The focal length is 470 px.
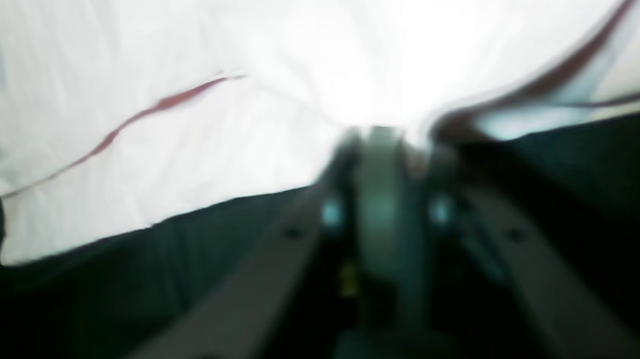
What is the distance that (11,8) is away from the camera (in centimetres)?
42.6

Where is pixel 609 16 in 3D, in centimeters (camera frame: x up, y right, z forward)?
(3.4, 5.9, 8.9)

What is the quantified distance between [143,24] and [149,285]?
16.5 cm

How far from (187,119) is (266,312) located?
19.5 centimetres

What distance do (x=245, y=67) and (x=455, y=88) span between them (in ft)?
0.315

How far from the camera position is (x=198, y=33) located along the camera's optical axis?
22.8cm

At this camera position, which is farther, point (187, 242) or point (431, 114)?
point (187, 242)

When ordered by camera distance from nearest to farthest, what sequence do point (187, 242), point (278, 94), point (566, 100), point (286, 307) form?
point (286, 307) < point (566, 100) < point (278, 94) < point (187, 242)

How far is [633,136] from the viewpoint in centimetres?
9.6

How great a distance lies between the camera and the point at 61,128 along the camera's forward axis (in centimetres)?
39.1

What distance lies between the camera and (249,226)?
0.727 ft

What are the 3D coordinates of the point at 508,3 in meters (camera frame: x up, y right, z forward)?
(0.041, 0.044, 0.104)

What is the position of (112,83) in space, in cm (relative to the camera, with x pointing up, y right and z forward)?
(5.7, -12.1, 30.8)

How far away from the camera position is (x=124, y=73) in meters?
0.294

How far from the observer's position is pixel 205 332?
0.066 meters

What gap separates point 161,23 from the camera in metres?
0.253

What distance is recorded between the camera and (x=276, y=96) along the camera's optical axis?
0.176m

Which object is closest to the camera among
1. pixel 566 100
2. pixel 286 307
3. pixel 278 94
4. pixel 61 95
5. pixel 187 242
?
pixel 286 307

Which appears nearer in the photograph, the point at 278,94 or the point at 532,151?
the point at 532,151

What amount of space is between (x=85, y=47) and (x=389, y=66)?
0.862 feet

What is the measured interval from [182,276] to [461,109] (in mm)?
226

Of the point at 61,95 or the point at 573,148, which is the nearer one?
the point at 573,148

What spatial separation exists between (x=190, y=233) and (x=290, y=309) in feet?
0.712
